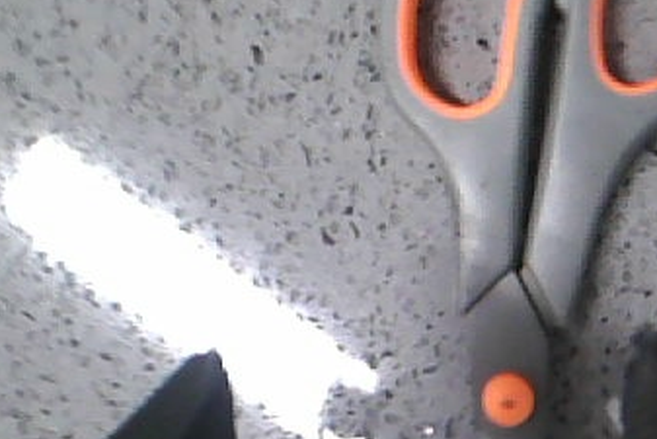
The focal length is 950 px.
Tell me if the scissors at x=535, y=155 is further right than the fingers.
yes
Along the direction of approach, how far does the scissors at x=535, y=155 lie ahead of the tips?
8 centimeters or so.
